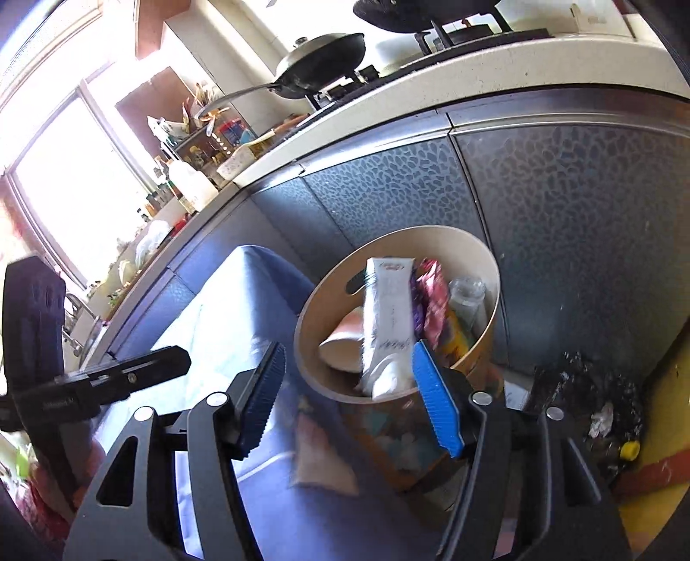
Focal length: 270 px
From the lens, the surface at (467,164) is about 280 mm away.
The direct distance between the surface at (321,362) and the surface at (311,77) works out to 629 mm.
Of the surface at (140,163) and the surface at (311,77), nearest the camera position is the surface at (311,77).
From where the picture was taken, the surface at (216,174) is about 918 mm away.
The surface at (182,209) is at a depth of 1126 mm.
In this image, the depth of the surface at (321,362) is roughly 278 mm.
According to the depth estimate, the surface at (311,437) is 165 mm from the camera.
